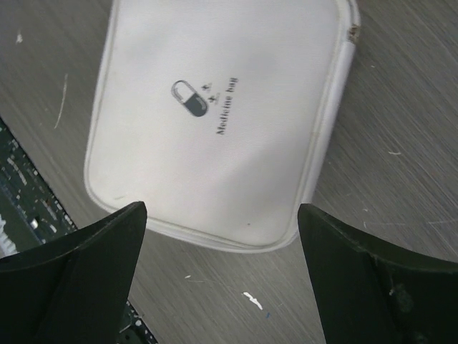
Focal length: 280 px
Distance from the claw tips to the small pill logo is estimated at 14.8 centimetres.
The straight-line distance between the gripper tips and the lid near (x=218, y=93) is 13.8 centimetres.
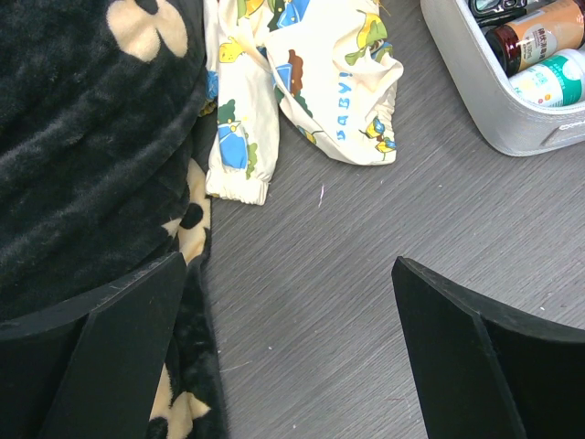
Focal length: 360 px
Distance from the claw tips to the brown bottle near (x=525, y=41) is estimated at 28.9 centimetres.
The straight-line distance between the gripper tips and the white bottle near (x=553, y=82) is 27.1 centimetres.
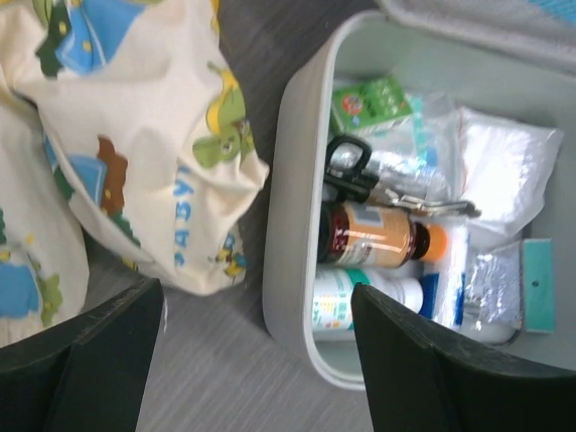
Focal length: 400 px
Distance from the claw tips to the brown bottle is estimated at 13.4 centimetres.
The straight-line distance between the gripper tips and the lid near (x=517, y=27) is 23.6 centimetres.
